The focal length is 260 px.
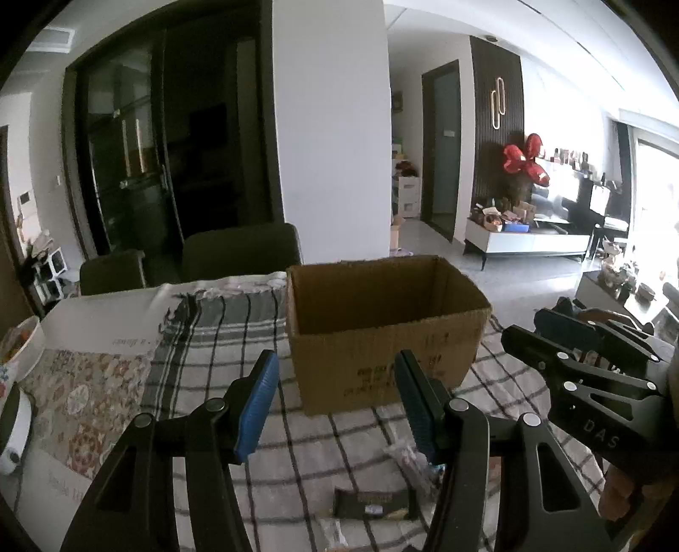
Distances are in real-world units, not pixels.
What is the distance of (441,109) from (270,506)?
3475 millimetres

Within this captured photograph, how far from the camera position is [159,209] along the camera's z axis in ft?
4.264

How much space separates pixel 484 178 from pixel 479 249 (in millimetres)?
713

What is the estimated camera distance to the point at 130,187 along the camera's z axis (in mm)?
1184

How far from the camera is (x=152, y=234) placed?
1370 mm

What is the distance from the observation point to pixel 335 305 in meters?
0.395

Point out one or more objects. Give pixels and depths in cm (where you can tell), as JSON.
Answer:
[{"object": "patterned cloth", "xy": [85, 395]}, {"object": "clear snack packet", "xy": [413, 465]}, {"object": "open brown cardboard box", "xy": [382, 339], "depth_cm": 25.1}, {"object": "dark snack bar", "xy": [369, 502], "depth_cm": 20.5}, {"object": "white bowl", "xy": [21, 344]}]

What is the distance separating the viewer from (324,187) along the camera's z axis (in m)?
1.294

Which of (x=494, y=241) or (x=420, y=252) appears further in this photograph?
(x=420, y=252)

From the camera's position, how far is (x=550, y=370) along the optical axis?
0.093 m

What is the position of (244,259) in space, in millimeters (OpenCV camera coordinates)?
(-260, -82, 703)

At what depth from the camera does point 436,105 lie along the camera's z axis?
2458mm

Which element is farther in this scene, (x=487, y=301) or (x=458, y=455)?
(x=487, y=301)

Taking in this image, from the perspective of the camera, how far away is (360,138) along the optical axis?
1181 millimetres

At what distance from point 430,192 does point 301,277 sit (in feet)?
10.977

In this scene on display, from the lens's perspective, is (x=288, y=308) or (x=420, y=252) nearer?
(x=288, y=308)

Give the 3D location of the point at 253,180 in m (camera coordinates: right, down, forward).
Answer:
(-0.479, -0.625, 1.360)

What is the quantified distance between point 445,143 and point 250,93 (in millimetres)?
2374
